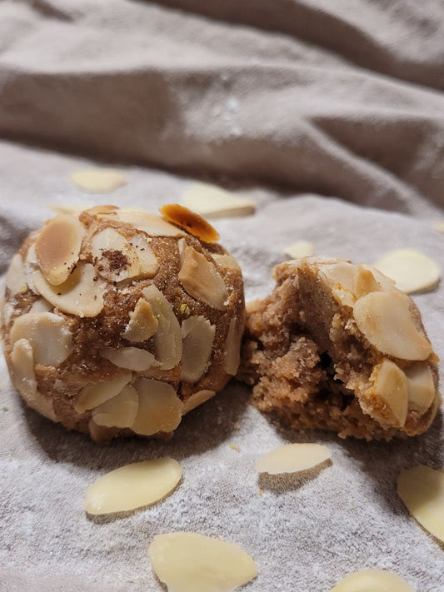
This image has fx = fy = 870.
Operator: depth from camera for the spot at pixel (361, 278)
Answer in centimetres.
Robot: about 15.1 cm
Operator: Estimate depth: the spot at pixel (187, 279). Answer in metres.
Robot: about 0.155 m
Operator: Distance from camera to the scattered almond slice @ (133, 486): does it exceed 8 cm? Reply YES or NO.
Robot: YES
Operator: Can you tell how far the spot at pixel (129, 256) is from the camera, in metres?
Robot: about 0.152 m
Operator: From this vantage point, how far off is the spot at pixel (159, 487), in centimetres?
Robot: about 15.2 cm
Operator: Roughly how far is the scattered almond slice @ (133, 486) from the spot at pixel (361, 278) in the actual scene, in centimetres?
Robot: about 5.4 cm
